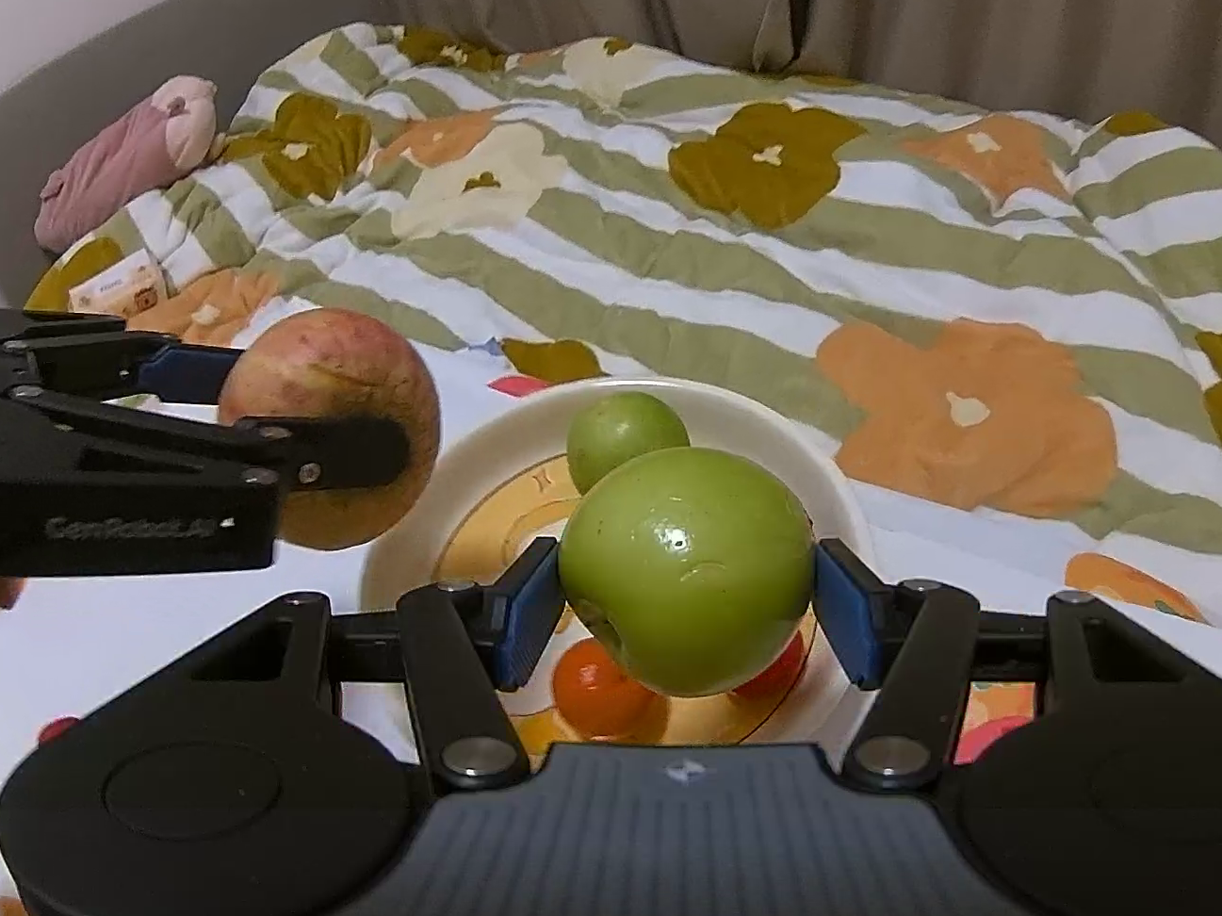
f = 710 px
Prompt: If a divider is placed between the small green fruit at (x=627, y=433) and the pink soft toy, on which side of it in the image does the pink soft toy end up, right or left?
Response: left

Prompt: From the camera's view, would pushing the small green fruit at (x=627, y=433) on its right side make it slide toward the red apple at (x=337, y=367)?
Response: yes

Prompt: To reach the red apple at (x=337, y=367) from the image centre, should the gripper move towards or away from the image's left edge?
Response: towards

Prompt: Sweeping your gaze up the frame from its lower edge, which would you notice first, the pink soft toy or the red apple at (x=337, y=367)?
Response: the red apple

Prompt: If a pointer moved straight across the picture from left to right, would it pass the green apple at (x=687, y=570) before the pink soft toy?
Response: no

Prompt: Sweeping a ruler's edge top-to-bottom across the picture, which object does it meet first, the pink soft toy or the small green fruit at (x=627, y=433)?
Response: the pink soft toy

